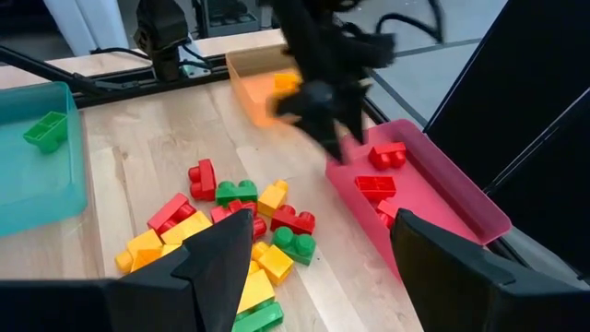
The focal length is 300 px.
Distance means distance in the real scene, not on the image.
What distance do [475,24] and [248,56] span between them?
3.36 m

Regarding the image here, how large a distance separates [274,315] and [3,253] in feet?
1.23

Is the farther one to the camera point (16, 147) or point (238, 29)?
point (238, 29)

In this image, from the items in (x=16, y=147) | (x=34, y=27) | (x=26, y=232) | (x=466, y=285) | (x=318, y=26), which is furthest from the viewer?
(x=34, y=27)

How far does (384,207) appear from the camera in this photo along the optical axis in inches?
18.24

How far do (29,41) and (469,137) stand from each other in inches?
113.79

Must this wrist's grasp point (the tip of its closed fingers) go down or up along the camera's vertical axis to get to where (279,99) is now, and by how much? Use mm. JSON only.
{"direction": "up", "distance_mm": 85}

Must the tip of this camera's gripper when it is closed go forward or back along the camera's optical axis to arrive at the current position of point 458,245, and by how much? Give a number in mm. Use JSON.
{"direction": "back", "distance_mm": 34}

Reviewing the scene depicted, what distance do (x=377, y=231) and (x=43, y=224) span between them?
481 millimetres

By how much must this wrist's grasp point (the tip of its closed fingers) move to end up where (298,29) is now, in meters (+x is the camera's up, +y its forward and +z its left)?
(0.163, 0.202, 0.009)

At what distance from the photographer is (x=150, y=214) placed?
0.45 meters

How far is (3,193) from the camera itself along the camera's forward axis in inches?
17.62

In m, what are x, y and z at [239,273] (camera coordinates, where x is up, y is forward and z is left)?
(-0.030, 0.086, 0.017)

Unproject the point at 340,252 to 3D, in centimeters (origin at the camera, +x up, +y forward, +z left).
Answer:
(-12.6, 44.7, -6.6)

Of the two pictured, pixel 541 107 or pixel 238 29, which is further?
pixel 238 29

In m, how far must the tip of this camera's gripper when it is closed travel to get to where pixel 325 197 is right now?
0.40

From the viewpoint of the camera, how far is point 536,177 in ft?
4.33

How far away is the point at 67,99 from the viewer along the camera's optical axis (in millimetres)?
498

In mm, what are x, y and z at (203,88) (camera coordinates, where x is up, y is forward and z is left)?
(174, 655, 205)

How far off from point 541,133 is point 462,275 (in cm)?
155.5

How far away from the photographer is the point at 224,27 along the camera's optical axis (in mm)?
2314

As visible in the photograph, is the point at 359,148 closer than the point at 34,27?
Yes

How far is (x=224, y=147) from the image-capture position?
0.56 metres

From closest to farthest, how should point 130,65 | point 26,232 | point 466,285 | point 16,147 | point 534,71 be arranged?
point 466,285 → point 26,232 → point 16,147 → point 130,65 → point 534,71

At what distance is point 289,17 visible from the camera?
1.016ft

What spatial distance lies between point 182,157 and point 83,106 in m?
0.24

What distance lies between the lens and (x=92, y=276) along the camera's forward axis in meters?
0.39
